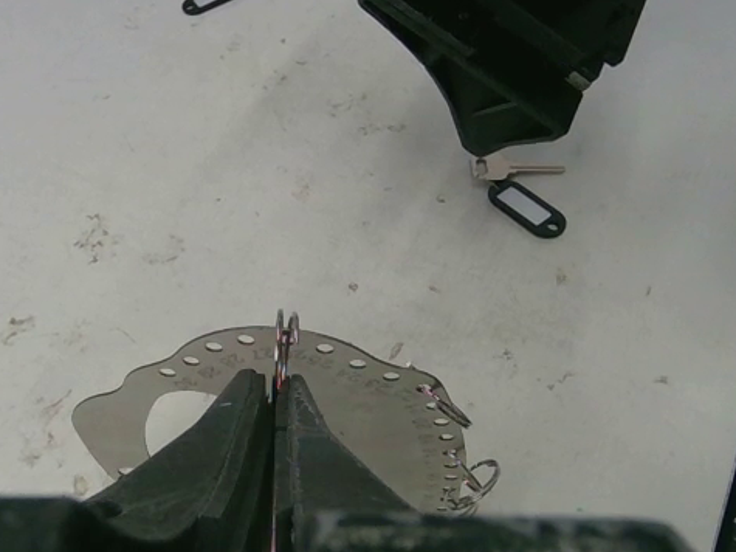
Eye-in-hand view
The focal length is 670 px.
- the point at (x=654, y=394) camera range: 0.32 m.
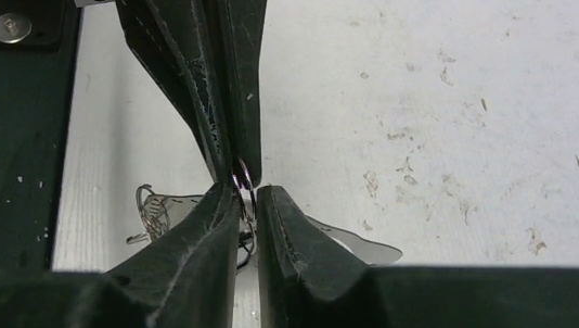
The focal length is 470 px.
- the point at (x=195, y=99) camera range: 0.14 m.
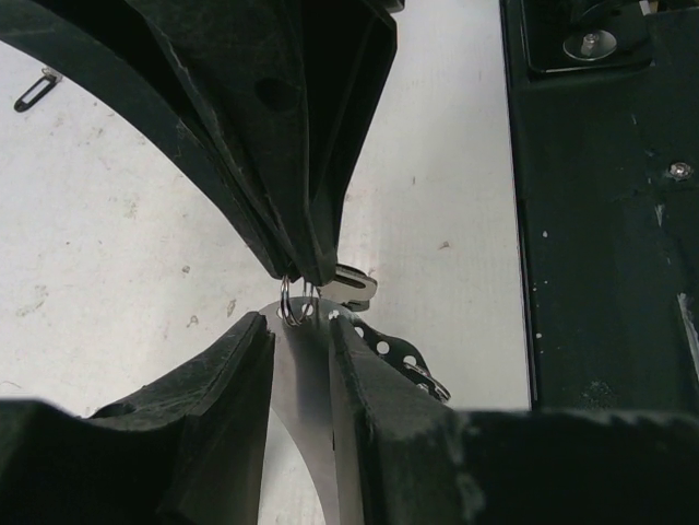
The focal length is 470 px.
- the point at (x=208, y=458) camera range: 0.06 m.
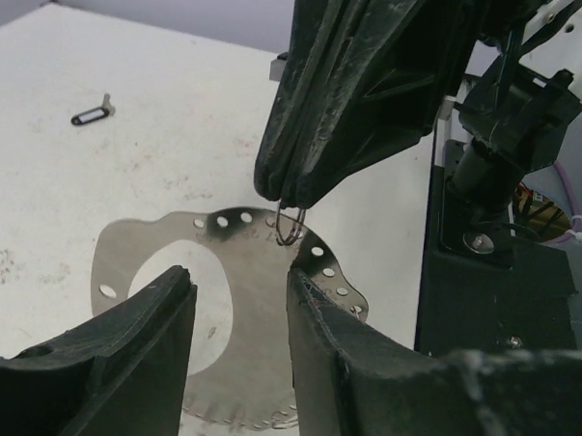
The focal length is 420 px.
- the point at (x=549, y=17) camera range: 0.25 m.
